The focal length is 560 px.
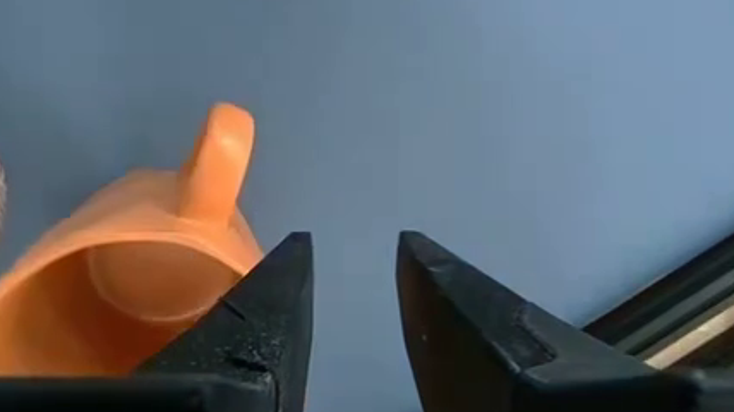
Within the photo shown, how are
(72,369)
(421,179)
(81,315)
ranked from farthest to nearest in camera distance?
(421,179) → (81,315) → (72,369)

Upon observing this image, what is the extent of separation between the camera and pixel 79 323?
20.9 centimetres

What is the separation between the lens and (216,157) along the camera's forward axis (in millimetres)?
152

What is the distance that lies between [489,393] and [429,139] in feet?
0.632

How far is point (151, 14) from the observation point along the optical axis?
0.674 ft

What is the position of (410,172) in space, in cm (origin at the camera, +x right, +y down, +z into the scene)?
(1.9, -1.6, 25.7)

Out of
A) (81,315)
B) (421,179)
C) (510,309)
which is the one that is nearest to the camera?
(510,309)

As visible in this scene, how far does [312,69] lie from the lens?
230 millimetres

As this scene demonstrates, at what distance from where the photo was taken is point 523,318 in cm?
7.5

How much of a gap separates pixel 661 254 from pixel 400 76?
176 mm

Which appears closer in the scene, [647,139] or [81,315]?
[81,315]

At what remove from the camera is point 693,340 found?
1.048 feet

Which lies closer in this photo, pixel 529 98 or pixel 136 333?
pixel 136 333

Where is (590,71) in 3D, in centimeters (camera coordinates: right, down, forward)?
(10.3, -6.3, 26.6)

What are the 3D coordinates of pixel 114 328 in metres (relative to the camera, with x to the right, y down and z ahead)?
(-0.105, 0.051, 0.225)

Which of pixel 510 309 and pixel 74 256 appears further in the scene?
pixel 74 256

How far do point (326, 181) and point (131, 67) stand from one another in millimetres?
95

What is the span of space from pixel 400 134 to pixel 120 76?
0.121 meters

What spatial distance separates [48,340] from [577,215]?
24.1cm

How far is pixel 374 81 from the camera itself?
0.239 metres

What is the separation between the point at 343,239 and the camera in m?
0.259

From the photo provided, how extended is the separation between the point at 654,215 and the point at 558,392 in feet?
0.906

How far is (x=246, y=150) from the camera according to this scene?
15.5cm
